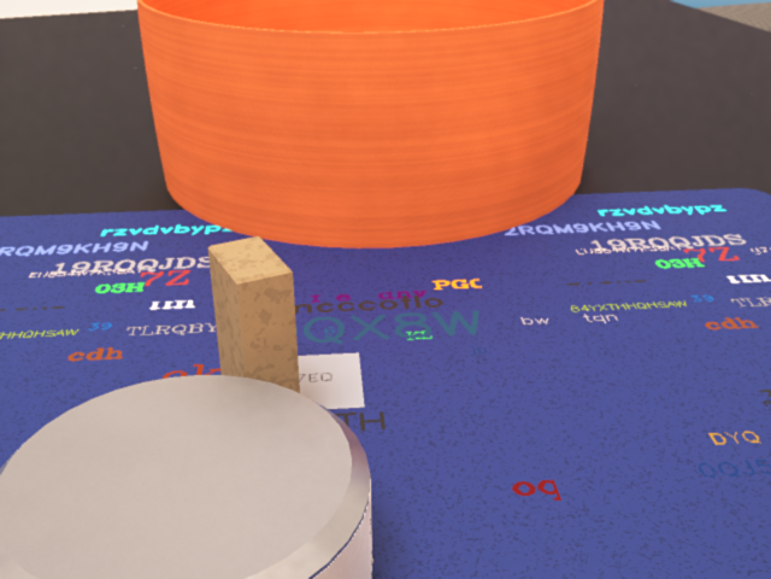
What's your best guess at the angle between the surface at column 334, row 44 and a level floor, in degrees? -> 90 degrees
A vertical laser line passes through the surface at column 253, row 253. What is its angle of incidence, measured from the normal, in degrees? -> 0 degrees
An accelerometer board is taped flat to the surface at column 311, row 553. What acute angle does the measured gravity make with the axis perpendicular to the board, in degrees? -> 45 degrees
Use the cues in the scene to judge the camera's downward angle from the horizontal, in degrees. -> 27 degrees
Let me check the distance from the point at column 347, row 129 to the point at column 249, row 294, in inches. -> 5.3 in
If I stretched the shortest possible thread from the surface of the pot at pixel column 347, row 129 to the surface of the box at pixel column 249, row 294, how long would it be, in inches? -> 4.2 in
